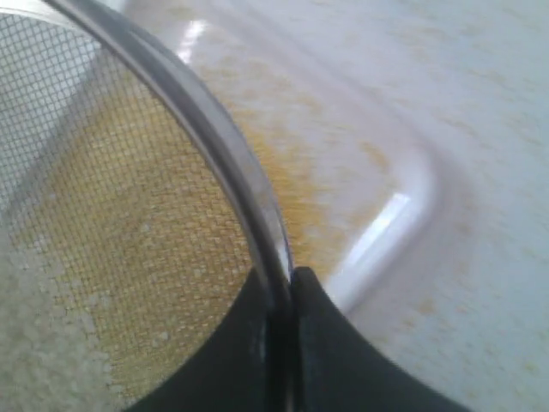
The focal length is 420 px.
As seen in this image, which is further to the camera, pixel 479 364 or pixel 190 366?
pixel 479 364

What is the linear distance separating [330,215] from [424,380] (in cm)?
9.6

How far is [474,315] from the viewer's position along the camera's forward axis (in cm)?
21.0

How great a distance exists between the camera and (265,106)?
0.732 ft

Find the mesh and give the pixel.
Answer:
[51, 343]

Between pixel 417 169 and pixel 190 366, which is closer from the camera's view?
pixel 190 366

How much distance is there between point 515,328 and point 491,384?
31mm

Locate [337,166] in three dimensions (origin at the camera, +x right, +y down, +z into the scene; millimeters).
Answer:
(33, -12, 219)

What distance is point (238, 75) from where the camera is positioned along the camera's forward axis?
0.226 metres

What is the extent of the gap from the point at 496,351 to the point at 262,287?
0.543 ft

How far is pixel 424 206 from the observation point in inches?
8.31

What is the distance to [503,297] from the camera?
0.679 ft

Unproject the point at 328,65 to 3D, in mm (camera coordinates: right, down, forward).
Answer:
(28, -63, 217)

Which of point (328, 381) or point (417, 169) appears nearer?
point (328, 381)

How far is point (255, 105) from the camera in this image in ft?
0.734

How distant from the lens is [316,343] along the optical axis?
78 millimetres

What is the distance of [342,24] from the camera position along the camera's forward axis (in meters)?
0.214

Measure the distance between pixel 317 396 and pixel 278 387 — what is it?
39 millimetres
